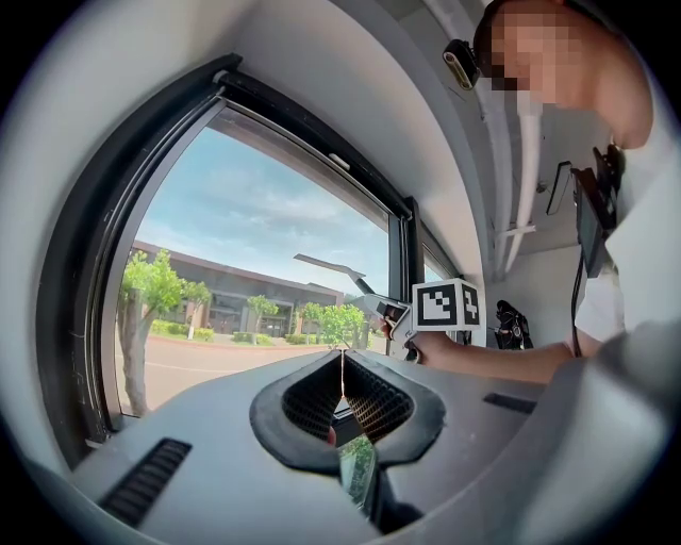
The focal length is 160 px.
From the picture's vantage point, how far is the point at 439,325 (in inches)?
6.93

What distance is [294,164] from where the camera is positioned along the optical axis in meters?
0.43

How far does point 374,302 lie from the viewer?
290 millimetres

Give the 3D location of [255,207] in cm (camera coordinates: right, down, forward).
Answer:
(-20.7, -15.8, 34.8)

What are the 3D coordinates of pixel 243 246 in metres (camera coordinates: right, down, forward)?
(-0.218, -0.057, 0.323)

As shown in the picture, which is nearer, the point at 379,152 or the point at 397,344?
the point at 397,344

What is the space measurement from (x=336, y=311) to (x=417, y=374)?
415mm

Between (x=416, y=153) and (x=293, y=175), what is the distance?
46.7 cm

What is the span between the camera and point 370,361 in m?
0.09

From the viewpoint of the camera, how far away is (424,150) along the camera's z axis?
48.0 centimetres

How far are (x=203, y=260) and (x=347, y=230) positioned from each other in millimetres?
431

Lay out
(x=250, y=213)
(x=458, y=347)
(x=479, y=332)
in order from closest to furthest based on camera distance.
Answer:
(x=458, y=347) < (x=250, y=213) < (x=479, y=332)

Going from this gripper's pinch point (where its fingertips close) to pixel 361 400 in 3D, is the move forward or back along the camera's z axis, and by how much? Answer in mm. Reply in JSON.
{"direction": "back", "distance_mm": 27}

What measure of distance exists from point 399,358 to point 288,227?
0.39 metres

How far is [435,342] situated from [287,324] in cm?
31.6

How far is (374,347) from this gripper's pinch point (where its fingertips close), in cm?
52.9

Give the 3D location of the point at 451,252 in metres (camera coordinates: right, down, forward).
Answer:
(0.999, -0.175, 1.291)

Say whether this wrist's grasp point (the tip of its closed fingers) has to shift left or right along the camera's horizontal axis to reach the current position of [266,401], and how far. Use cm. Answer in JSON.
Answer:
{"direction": "left", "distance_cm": 3.8}

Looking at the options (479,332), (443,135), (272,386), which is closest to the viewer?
(272,386)

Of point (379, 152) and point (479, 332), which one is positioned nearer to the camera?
point (379, 152)

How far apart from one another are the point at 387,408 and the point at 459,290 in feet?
0.55

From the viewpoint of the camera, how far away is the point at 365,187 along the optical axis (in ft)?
1.74

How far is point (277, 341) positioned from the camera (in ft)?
1.14

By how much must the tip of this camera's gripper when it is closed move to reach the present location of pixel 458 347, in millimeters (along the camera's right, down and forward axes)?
(167, 60, 88)

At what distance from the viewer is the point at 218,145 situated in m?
0.28

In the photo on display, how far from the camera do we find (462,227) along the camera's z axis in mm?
896

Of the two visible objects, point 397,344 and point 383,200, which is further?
point 383,200
